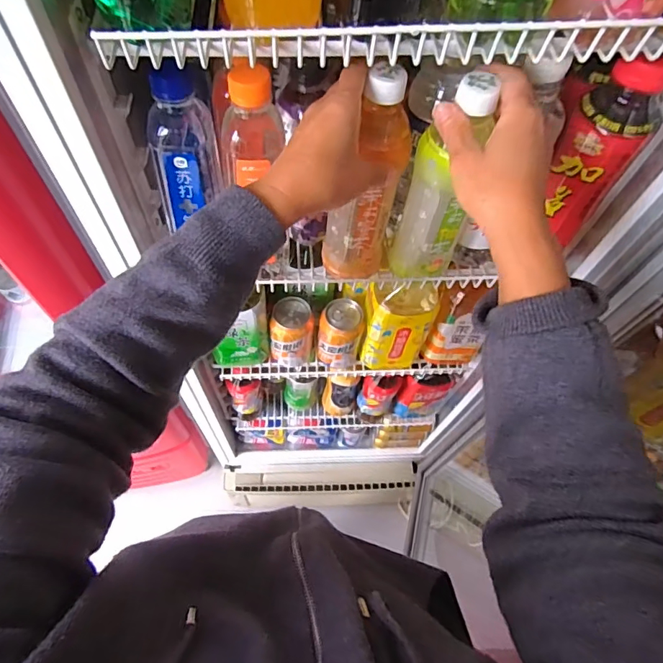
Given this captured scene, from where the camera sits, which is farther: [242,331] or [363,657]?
[242,331]

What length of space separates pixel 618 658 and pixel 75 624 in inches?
9.65

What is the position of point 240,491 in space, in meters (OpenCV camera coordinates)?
(-0.235, 0.403, 1.152)

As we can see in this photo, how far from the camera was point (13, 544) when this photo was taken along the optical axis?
19.2 centimetres

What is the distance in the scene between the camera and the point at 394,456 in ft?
3.839

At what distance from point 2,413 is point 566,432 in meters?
0.329

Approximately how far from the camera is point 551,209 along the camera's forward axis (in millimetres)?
450

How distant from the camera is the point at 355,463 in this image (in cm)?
117.2

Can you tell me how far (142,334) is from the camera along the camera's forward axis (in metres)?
0.271

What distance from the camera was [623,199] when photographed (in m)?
0.464

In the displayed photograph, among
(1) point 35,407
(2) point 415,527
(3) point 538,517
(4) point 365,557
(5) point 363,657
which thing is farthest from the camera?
(2) point 415,527

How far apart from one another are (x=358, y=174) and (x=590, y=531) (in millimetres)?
268

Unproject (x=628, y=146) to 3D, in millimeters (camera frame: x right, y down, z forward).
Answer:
(227, -143, 383)

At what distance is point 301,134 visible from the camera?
0.319m

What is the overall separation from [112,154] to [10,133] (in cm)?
11.9

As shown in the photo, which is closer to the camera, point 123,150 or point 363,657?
point 363,657

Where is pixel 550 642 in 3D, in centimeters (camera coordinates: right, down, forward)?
(11.5, 16.6, 26.0)

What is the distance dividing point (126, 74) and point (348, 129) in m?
0.197

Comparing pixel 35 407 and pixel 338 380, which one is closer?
pixel 35 407

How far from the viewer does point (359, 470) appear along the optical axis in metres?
1.174

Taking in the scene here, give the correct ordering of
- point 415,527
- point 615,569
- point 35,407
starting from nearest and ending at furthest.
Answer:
point 35,407, point 615,569, point 415,527

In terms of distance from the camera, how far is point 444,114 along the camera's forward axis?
1.158 feet

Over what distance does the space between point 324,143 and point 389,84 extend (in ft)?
0.254
